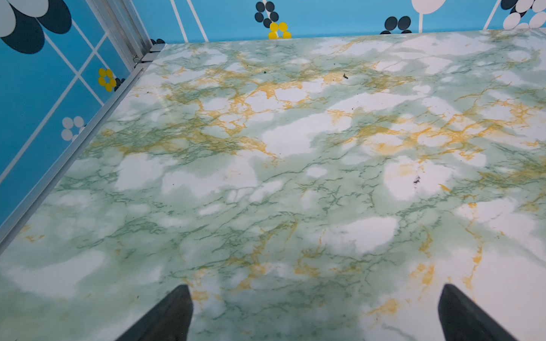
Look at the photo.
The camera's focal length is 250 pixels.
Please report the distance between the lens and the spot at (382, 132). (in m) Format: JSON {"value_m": 0.234}
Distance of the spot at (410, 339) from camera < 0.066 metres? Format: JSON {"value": false}
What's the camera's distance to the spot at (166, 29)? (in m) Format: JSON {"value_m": 0.437}
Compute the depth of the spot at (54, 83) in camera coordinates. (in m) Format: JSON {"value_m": 0.351}
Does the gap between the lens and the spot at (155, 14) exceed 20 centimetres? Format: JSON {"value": true}
